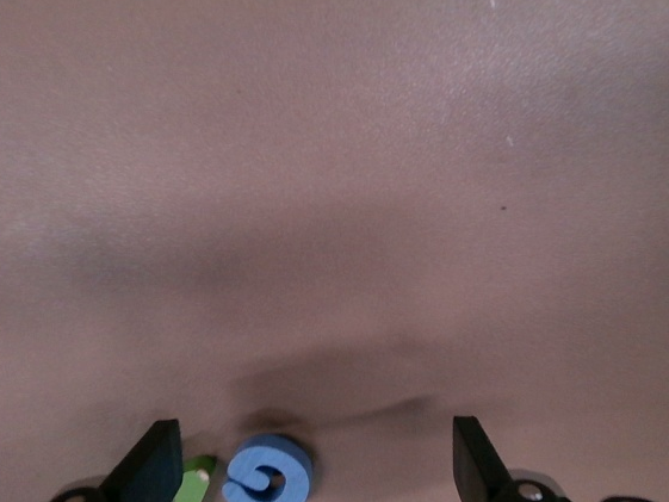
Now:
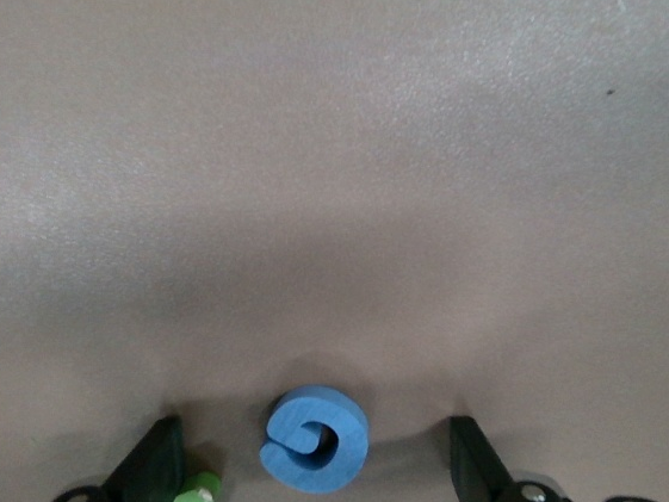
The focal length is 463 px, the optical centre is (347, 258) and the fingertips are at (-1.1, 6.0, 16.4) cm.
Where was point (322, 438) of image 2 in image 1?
[272, 479]
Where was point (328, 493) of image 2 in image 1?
out of view
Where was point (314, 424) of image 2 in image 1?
[266, 468]
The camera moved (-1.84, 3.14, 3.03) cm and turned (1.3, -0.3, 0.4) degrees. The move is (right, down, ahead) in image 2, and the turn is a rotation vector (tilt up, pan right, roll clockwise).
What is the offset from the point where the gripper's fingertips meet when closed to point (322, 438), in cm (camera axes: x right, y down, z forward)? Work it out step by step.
Match in image 1: (272, 479)
Lens distortion: small
Corrected for the turn = (272, 479) rotated by (-1.3, 0.3, -0.4) degrees = (275, 492)
Parallax in y = 492 - 438 = 54 px
Pixels from centre = 492 - 258 = 234 px
Depth = (focal length · move down - pixels from centre · move ahead) / parallax = (463 · 3.14 - 234 · 3.03) / 54 = (1453.82 - 709.02) / 54 = 744.8 / 54 = 13.8 cm
Right of the camera = (x - centre x) · depth / focal length = (322 - 347) · 13.8 / 463 = -0.7 cm
Down from the camera = (y - centre y) · depth / focal length = (438 - 258) · 13.8 / 463 = 5.4 cm
From the fingertips = (right, down, depth) - fingertips = (-0.7, 5.4, 13.8) - (-1.1, 6.0, 16.4) = (0.4, -0.6, -2.6) cm
Between the fingers? maybe
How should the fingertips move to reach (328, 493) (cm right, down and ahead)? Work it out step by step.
Match in image 1: out of view, so can't triangulate
Depth by eye ≈ 14.9 cm
Right of the camera = (x - centre x) · depth / focal length = (328 - 347) · 14.9 / 463 = -0.6 cm
Down from the camera = (y - centre y) · depth / focal length = (493 - 258) · 14.9 / 463 = 7.6 cm
From the fingertips = (right, down, depth) - fingertips = (-0.6, 7.6, 14.9) - (-1.1, 6.0, 16.4) = (0.5, 1.6, -1.5) cm
Between the fingers? maybe
